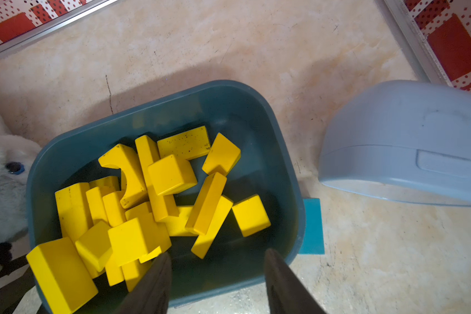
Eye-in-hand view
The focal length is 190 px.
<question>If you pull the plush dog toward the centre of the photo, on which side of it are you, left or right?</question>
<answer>Right</answer>
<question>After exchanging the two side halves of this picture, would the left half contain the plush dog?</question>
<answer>No</answer>
